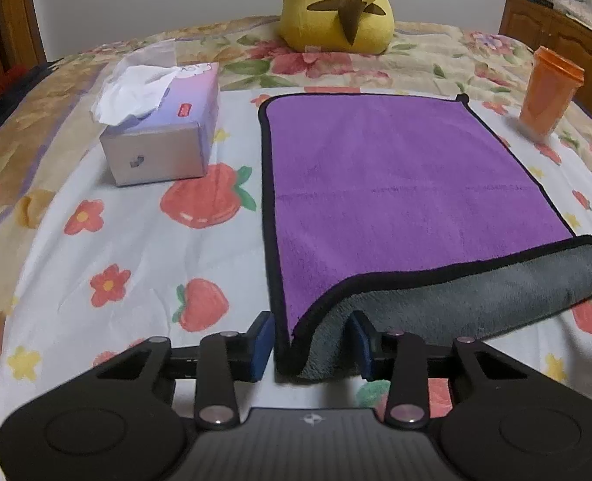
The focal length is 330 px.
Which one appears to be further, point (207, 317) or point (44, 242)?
point (44, 242)

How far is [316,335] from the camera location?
0.482ft

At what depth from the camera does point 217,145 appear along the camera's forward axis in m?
0.308

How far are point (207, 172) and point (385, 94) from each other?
27.2 cm

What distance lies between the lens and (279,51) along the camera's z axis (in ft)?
1.898

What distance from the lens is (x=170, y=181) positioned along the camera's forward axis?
10.70 inches

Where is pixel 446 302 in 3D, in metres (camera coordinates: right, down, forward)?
(0.088, 0.037, 0.174)

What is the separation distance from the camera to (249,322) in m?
0.187

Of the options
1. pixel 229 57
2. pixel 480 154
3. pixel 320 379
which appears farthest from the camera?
pixel 229 57

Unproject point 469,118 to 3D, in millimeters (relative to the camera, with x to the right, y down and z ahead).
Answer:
(231, -165, 369)

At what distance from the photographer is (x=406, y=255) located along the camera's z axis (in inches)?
8.62

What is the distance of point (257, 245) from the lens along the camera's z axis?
0.225 meters

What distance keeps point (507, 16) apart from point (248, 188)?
6.683ft

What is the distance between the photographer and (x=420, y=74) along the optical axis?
520mm

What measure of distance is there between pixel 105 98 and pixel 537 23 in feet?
6.301

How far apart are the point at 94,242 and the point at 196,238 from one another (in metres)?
0.088

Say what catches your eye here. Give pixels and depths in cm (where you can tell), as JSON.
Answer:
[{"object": "yellow plush toy", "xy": [337, 0], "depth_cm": 47.0}, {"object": "orange lidded cup", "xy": [548, 94], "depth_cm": 30.4}, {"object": "purple towel", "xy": [398, 187], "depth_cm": 26.6}, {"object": "tissue box", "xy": [161, 139], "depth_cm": 24.0}, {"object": "wooden cabinet", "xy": [581, 52]}]

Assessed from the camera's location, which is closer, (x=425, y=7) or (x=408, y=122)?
(x=408, y=122)
